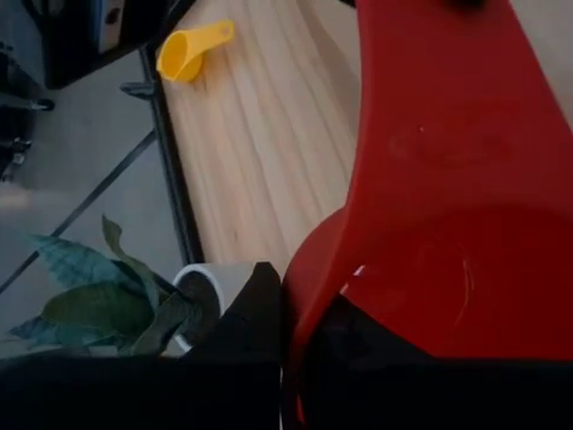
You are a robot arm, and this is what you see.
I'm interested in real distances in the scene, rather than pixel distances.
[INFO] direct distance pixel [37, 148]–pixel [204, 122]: 12 feet
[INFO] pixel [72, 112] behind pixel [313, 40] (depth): 8 feet
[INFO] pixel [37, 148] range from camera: 11 feet
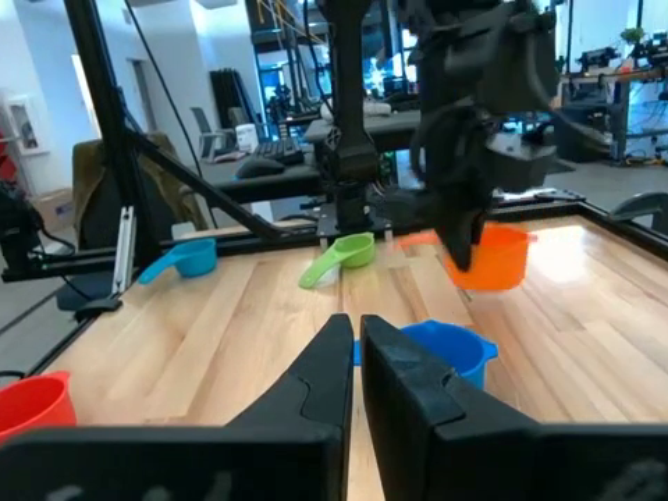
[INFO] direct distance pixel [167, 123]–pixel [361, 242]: 18 feet
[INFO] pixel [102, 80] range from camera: 2 feet
